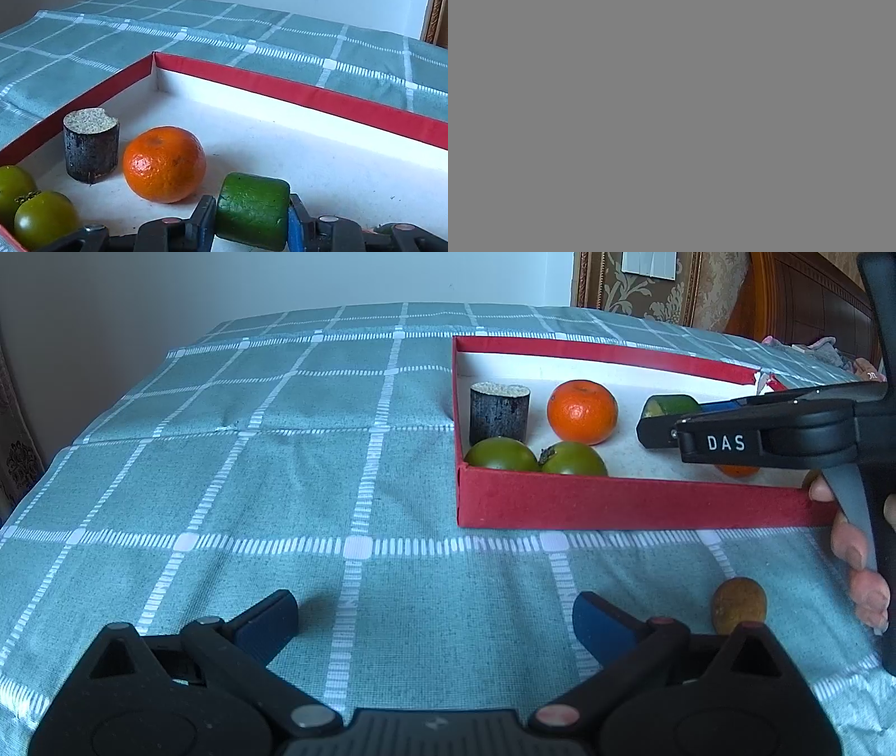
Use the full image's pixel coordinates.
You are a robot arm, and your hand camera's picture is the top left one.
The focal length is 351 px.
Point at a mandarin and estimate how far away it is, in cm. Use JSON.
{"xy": [164, 164], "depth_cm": 17.2}
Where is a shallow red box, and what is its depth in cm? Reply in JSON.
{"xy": [346, 101], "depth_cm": 23.7}
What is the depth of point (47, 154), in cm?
19.7
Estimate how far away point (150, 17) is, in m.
0.48
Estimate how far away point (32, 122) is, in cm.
24.8
